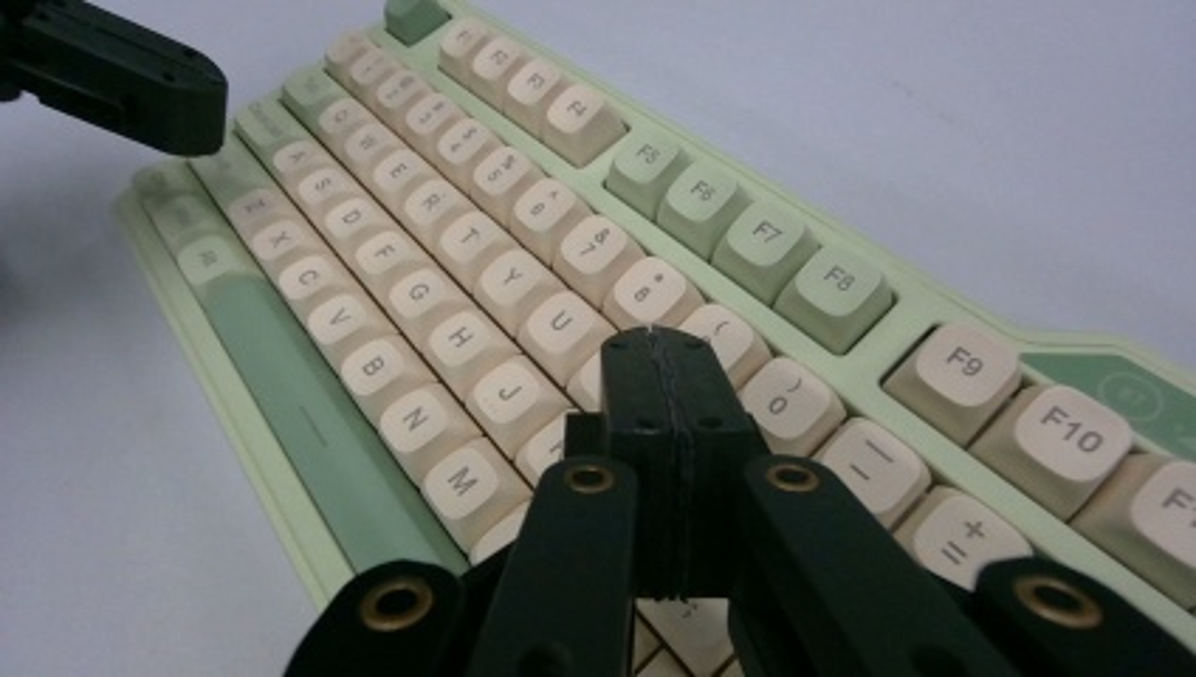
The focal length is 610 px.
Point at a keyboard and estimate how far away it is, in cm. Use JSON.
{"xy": [788, 255], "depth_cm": 13.0}
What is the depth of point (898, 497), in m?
0.104
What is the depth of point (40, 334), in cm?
20.3
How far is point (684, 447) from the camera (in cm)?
7.7
